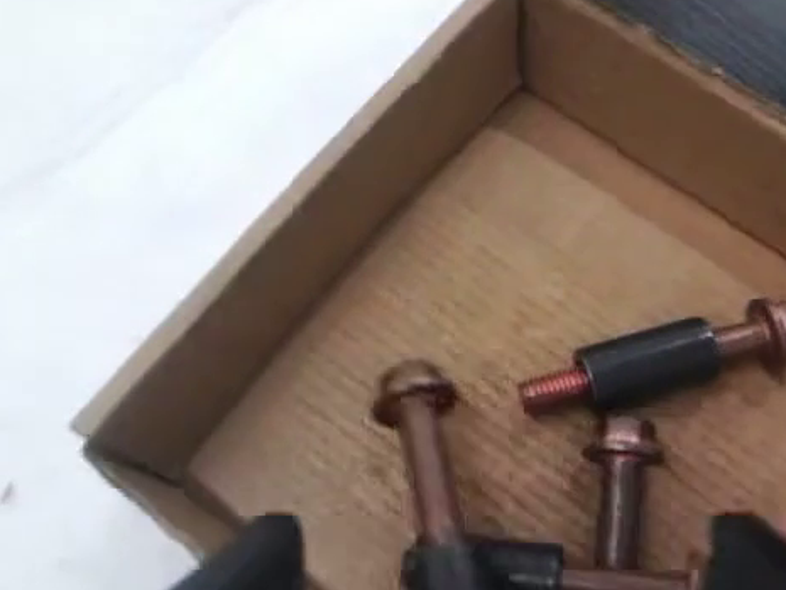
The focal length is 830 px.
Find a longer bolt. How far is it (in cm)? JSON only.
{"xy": [627, 371], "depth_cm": 20.3}
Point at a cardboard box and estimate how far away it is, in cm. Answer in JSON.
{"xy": [551, 186], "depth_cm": 23.6}
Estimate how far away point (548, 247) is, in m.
0.230
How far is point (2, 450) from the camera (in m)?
0.208
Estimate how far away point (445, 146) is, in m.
0.231
